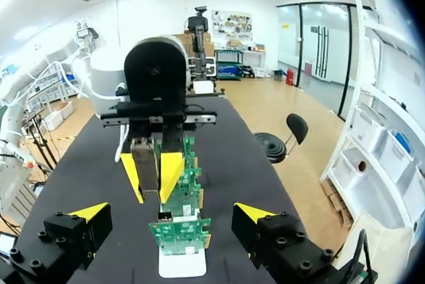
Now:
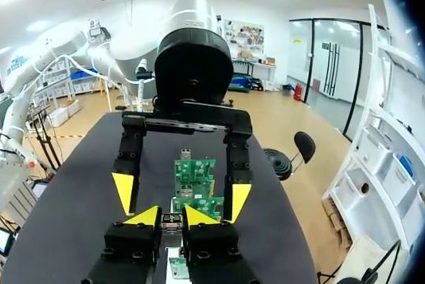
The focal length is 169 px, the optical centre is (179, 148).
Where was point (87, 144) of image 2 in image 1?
[82, 140]
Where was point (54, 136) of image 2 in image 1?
[50, 139]
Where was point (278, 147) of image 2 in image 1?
[271, 131]
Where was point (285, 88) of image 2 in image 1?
[276, 74]
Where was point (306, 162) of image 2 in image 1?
[299, 143]
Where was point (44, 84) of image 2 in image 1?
[37, 89]
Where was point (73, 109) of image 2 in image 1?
[67, 111]
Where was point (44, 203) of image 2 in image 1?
[41, 201]
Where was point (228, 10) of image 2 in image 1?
[213, 0]
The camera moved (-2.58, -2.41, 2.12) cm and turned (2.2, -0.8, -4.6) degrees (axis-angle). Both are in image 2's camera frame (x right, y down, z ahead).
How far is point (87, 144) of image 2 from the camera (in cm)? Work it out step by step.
Same point in image 1: (82, 140)
Lens distortion: too large to triangulate
Depth ≈ 57.5 cm
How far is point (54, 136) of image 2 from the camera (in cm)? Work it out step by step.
Same point in image 1: (50, 139)
Lens distortion: too large to triangulate
Depth ≈ 219.6 cm
